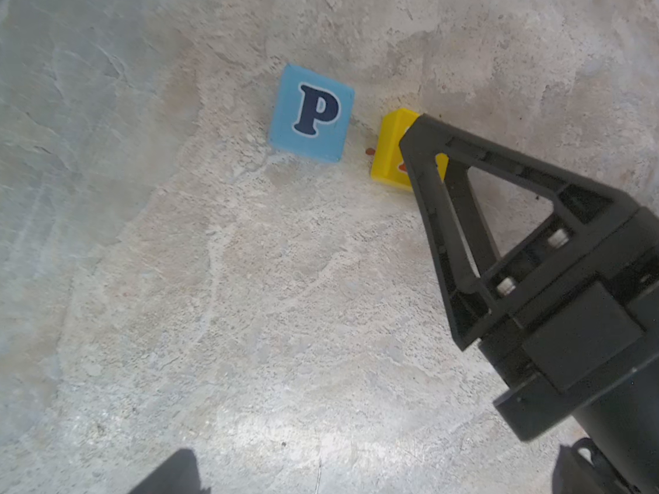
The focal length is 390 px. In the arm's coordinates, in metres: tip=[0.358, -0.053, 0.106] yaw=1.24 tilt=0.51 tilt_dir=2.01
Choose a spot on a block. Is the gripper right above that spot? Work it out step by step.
Block: at (315, 100)
Where the gripper would land: (304, 331)
Gap right in the picture ≈ 0.003 m
Gap up in the picture ≈ 0.093 m
Picture right, in the arm's axes = (cos(yaw), sin(yaw)) = (cos(1.24), sin(1.24)) = (0.325, 0.946)
Picture up, in the arm's axes = (-sin(yaw), cos(yaw)) = (-0.946, 0.325)
Move = gap right × picture right + gap up × picture up = 0.003 × (0.325, 0.946) + 0.093 × (-0.946, 0.325) = (-0.087, 0.033) m
New position = tip + move = (0.358, -0.053) + (-0.087, 0.033) = (0.271, -0.020) m
Distance to move = √((-0.087)² + 0.033²) = 0.093 m
Lined up (within 0.02 m)? 0.093 ≥ 0.02, so no
